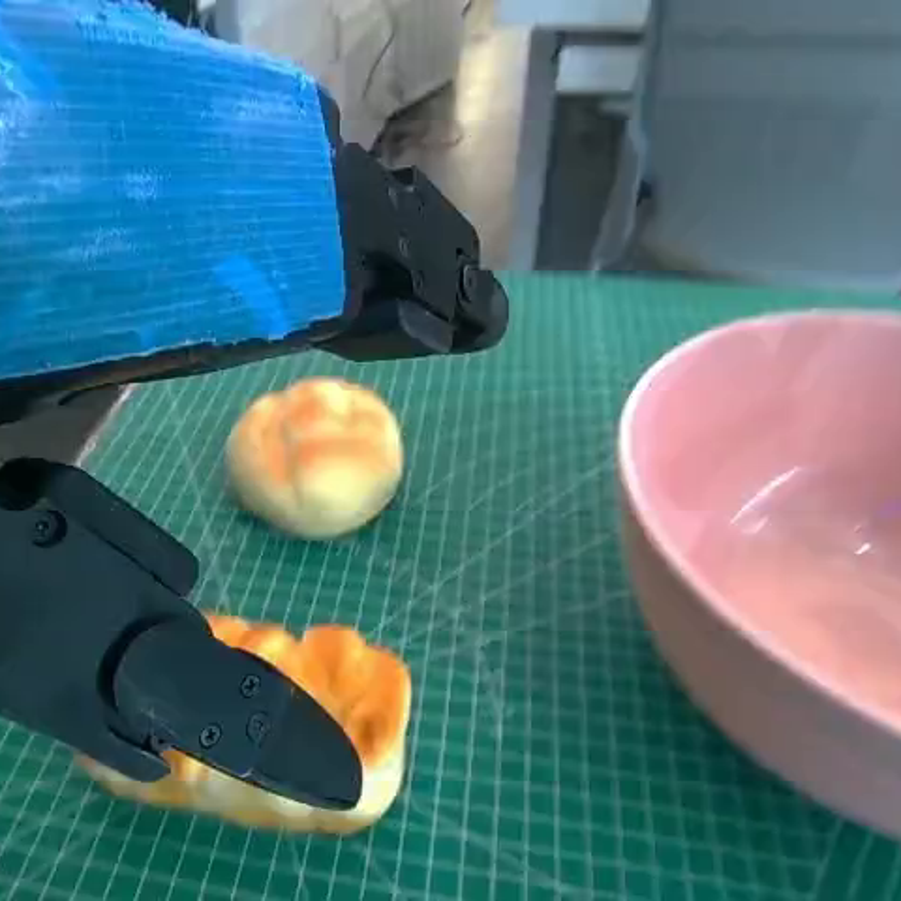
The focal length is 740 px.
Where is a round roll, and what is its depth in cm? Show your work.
Position in the image: (312, 457)
Opposite edges: (226, 458), (402, 458)
Apparent size = 402 - 226 = 176 px
Real size ≈ 7.8 cm
Distance = focal length * real size / apparent size = 740 * 7.8 / 176 = 32.8 cm
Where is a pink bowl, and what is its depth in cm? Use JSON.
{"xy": [800, 564], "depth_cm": 28.6}
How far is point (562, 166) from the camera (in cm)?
128.8
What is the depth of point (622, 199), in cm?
109.0
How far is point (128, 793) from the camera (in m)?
0.24
